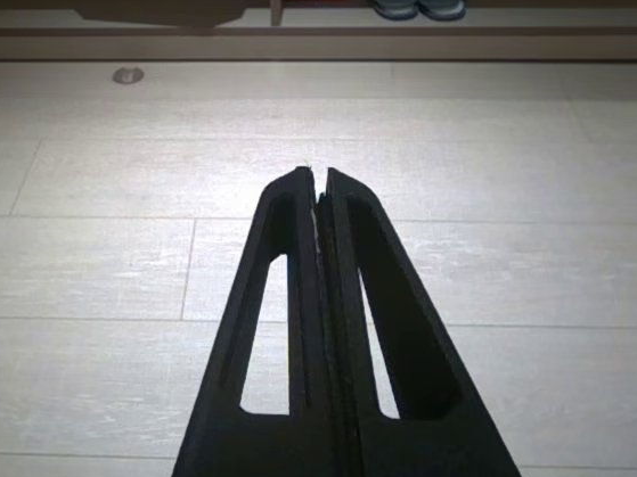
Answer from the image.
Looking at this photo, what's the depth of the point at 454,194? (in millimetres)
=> Close to 1163 mm.
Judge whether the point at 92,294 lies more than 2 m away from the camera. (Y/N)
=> N
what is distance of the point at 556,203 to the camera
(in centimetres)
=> About 115.8 cm.
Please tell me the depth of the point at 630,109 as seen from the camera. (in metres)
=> It's roughly 1.341 m from the lens.
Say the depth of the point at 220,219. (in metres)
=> Roughly 1.101 m.
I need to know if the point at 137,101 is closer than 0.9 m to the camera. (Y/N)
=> N
